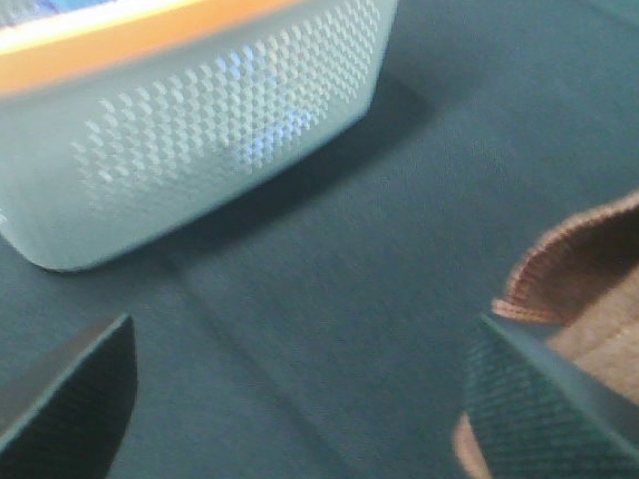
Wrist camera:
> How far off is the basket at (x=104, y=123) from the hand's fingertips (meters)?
approx. 0.209 meters
